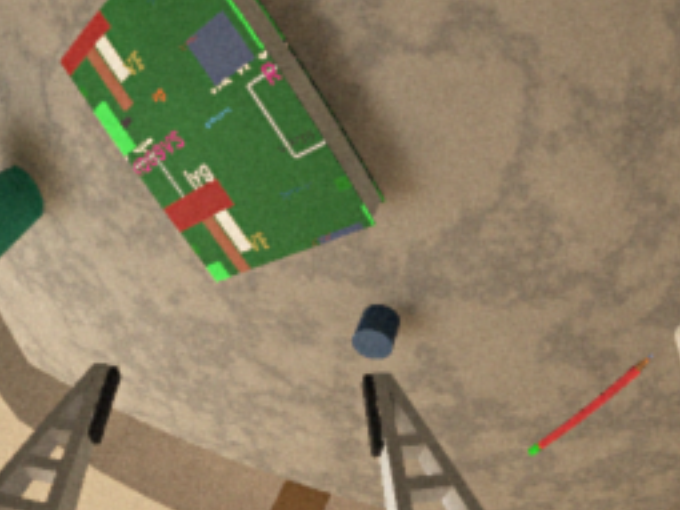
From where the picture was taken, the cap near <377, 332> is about 281 mm away.
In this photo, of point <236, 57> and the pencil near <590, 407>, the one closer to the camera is point <236, 57>.
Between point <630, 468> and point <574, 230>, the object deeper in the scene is point <630, 468>.
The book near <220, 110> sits 220 mm from the camera.
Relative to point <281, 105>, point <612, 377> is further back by 66 mm.
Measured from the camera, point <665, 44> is 158 mm away.
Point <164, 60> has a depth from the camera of 211 mm.
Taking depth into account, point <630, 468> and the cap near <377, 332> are 291 mm apart.
